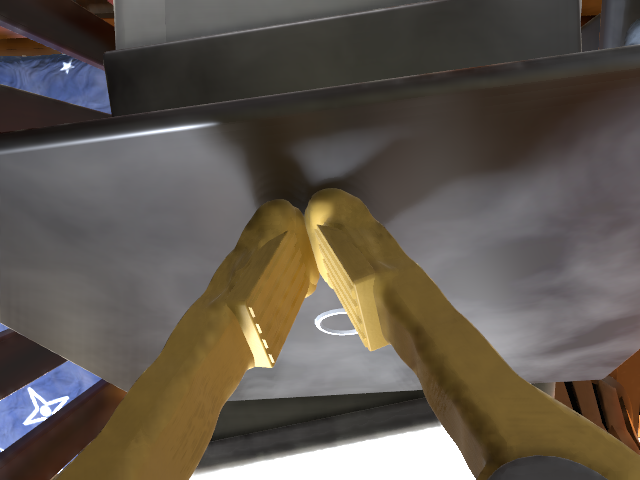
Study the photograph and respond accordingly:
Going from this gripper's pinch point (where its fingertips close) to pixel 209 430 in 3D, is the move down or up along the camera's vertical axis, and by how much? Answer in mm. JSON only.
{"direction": "down", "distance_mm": 41}

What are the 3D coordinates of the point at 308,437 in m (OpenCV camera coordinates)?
(-0.008, 0.133, 0.303)

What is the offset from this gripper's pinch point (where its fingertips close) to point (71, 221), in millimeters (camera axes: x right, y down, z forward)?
(-73, -4, 0)

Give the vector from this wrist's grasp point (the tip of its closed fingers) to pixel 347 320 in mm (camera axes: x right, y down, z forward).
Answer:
(14, 37, 64)

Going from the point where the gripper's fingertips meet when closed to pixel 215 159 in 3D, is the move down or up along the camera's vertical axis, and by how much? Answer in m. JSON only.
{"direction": "up", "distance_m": 0.019}

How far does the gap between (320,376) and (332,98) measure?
0.651ft

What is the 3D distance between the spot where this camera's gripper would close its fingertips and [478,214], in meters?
0.050

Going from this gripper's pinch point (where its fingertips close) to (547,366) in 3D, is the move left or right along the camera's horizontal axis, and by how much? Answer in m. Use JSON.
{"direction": "right", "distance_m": 0.132}

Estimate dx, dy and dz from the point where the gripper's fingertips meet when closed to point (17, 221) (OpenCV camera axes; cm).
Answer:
(-8.9, -0.4, 0.0)

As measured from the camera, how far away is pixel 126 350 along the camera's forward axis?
226 millimetres

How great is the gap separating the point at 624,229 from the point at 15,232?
19.2cm

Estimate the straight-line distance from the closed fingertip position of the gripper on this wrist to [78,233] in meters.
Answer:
0.074

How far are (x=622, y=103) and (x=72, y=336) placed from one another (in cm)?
22.6

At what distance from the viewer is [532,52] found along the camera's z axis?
269mm

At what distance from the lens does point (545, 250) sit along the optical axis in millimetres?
154

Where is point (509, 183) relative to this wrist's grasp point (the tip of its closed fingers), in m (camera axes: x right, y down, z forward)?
(0.055, -0.014, -0.011)

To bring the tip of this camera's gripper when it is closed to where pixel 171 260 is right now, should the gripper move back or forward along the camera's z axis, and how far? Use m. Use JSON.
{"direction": "forward", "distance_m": 0.020}

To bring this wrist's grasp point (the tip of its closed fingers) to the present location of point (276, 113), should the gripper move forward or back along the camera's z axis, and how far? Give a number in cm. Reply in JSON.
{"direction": "back", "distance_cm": 3.2}

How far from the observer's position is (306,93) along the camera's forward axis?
0.339 ft

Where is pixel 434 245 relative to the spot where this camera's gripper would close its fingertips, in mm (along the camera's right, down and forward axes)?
(40, 4, 14)
